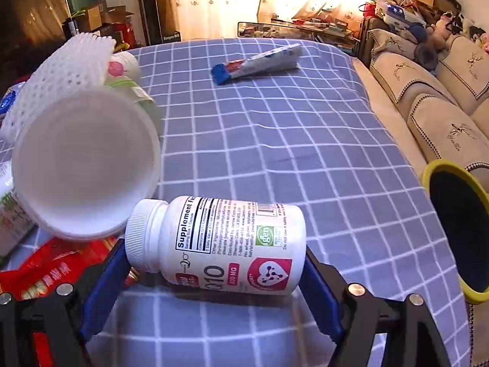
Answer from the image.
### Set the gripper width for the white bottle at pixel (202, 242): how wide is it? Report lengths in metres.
Around 0.042 m

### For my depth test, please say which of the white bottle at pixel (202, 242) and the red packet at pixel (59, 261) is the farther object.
The red packet

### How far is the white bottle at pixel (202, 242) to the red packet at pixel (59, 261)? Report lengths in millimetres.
Around 106 mm

